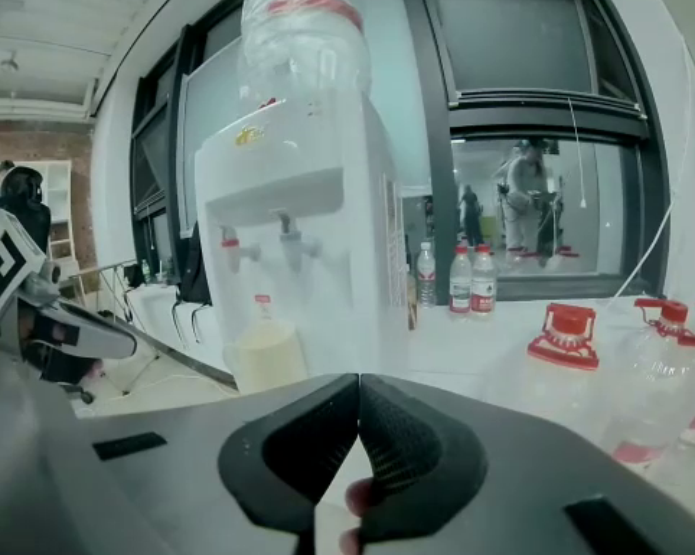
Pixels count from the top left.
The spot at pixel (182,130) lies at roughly 47 in from the camera.
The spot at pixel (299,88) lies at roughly 10 in from the camera.
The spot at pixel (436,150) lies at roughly 24 in from the camera.
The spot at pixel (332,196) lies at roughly 10 in from the camera.
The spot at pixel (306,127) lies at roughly 9 in from the camera.
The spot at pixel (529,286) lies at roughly 26 in from the camera.
